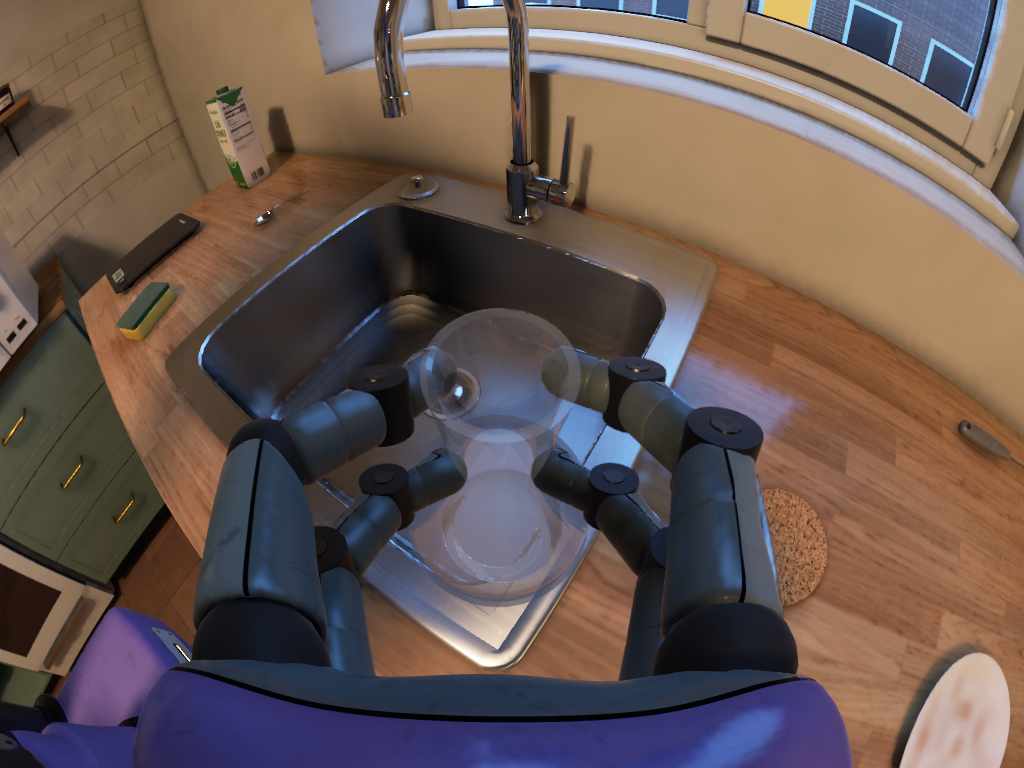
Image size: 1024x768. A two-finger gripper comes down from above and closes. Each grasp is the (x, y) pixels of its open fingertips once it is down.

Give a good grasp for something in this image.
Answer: [[963, 413], [968, 454]]

